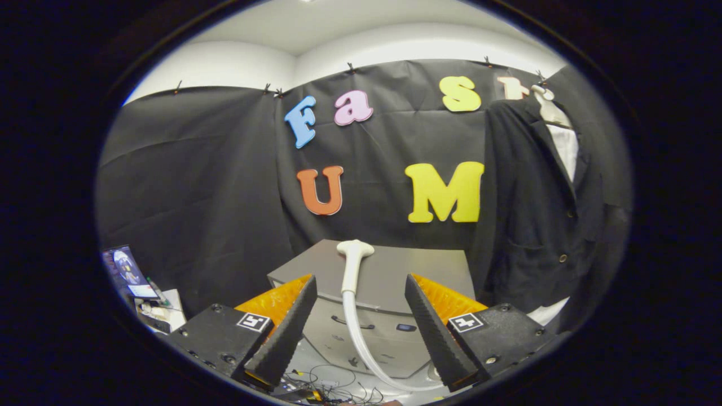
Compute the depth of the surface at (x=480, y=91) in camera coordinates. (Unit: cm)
about 59.1 centimeters
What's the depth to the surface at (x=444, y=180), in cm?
about 77.9 centimeters
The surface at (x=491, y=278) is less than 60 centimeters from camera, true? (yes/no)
yes
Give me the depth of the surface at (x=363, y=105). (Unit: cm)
about 82.3 centimeters
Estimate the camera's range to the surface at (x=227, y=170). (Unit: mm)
about 779 millimeters
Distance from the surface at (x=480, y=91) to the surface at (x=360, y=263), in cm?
about 106.1 centimeters
